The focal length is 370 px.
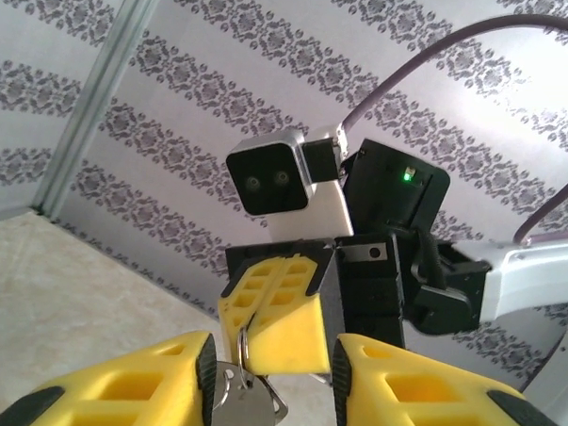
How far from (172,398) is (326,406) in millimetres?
622

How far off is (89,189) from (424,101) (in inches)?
25.55

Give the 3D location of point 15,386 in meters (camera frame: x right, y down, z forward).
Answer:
(-0.261, 0.169, 0.347)

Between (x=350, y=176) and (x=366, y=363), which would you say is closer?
(x=366, y=363)

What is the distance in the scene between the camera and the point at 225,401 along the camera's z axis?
134 mm

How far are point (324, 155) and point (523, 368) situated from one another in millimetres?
797

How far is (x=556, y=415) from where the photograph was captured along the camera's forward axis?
63.3cm

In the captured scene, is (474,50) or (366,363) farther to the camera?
(474,50)

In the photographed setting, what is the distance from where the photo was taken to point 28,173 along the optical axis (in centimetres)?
63.2

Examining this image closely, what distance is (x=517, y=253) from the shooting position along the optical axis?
31.8cm

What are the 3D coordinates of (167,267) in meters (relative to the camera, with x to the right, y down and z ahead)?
(-0.235, 0.109, 0.736)

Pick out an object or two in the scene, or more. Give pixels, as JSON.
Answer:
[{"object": "ring", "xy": [243, 342]}]

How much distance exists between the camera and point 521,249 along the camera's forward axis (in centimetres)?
32.4

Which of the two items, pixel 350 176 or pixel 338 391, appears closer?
pixel 338 391

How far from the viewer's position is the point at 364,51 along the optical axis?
649 millimetres

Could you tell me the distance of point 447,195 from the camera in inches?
27.33

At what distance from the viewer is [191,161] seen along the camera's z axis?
0.70 meters
